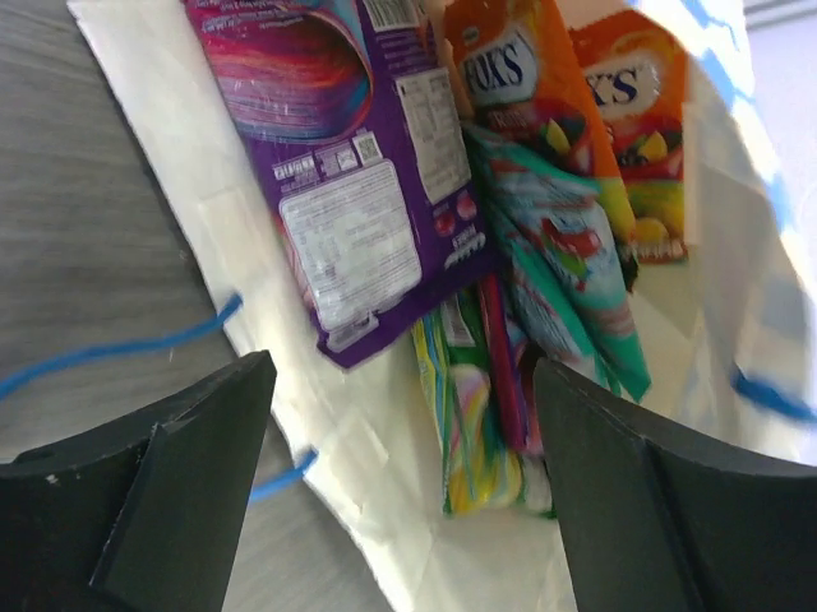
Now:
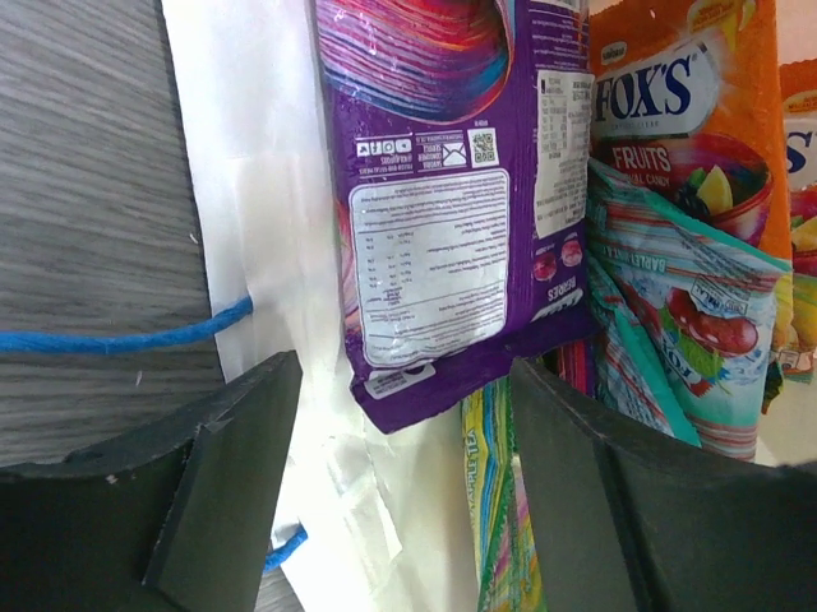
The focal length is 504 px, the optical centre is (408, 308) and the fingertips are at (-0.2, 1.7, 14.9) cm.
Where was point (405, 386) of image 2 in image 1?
[358, 338]
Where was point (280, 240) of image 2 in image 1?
[246, 251]
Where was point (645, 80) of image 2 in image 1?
[492, 60]
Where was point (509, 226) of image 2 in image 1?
[405, 201]
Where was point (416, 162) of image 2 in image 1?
[321, 172]
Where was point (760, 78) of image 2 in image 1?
[559, 53]
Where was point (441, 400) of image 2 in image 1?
[388, 342]
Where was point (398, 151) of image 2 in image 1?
[305, 167]
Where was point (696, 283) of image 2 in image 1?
[552, 211]
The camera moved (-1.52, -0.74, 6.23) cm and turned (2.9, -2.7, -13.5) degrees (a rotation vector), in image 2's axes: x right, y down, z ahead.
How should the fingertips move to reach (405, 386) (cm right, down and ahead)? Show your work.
Match in image 1: (358, 338)
Lens distortion: small
With the camera's turn undone = (358, 338) rotated by (-2.9, 2.7, 13.5) degrees = (373, 354)
Disparity in x = 373 − 405 = -32 px
Pixels from centre = 373 − 408 = -35 px
Depth = (focal length × move right − pixels from centre × move ahead) ÷ disparity = (504 × (-1.52) − (-35) × 6.23) ÷ (-32) = (-766.08 − (-218.05)) ÷ (-32) = -548.03 ÷ (-32) = 17.1 cm
Right of the camera = (x − centre x) × depth ÷ focal length = (405 − 408) × 17.1 ÷ 504 = -0.1 cm
Down from the camera = (y − centre y) × depth ÷ focal length = (386 − 308) × 17.1 ÷ 504 = 2.6 cm
Offset = (right, down, depth) − fingertips = (-0.1, 2.6, 17.1) − (-0.2, 1.7, 14.9) = (0.1, 0.9, 2.2) cm
Between the fingers? no
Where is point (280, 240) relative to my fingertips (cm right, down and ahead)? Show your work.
Match in image 1: (246, 251)
Lens distortion: small
With the camera's turn undone = (246, 251) rotated by (-2.9, 2.7, 13.5) degrees = (287, 244)
Disparity in x = 287 − 280 = 7 px, too small to triangulate
Estimated depth ≈ 13.8 cm
Right of the camera = (x − centre x) × depth ÷ focal length = (280 − 408) × 13.8 ÷ 504 = -3.5 cm
Down from the camera = (y − centre y) × depth ÷ focal length = (240 − 308) × 13.8 ÷ 504 = -1.9 cm
Offset = (right, down, depth) − fingertips = (-3.5, -1.9, 13.8) − (-0.2, 1.7, 14.9) = (-3.3, -3.6, -1.1) cm
Between the fingers? no
